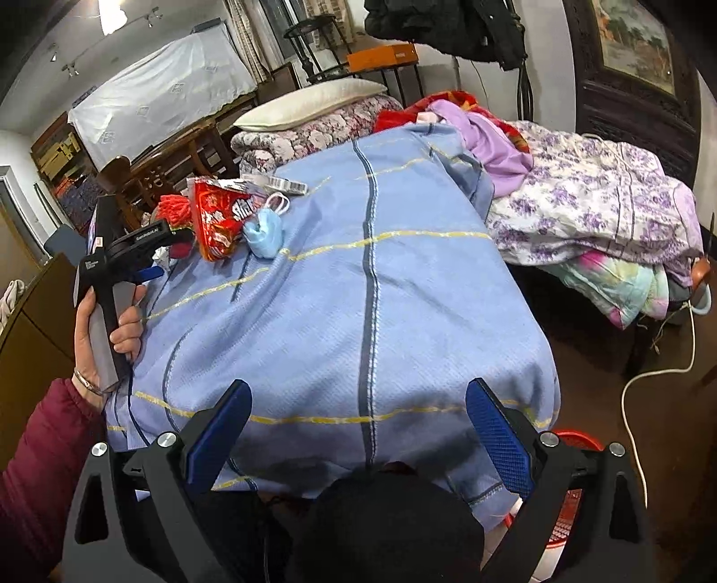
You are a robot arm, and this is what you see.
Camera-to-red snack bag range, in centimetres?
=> ~25.7 cm
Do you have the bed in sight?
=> yes
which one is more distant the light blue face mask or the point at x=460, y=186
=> the point at x=460, y=186
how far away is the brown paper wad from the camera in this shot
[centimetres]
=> no brown paper wad in this image
